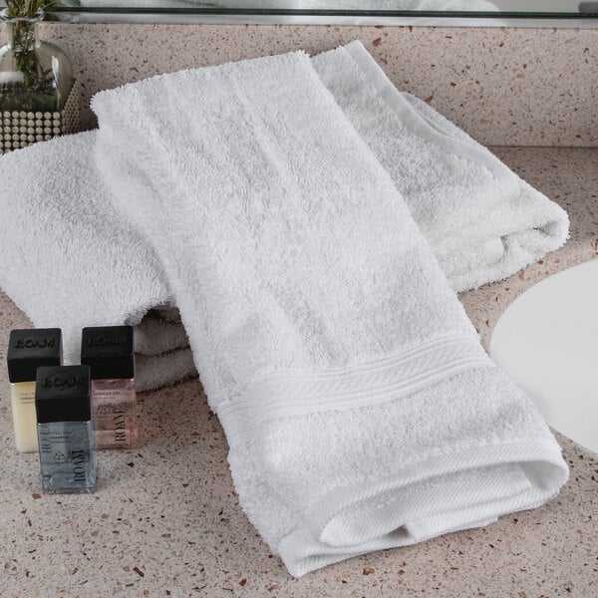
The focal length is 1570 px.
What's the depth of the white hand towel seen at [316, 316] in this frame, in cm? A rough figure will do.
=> 90 centimeters
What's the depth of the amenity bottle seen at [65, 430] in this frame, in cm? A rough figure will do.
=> 85 centimeters
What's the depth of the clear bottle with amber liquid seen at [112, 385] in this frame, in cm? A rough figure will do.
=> 89 centimeters
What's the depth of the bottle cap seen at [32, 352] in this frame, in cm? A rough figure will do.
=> 87 centimeters
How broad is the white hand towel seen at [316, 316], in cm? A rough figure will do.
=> 15 centimeters
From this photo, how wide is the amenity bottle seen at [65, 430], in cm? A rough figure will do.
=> 3 centimeters
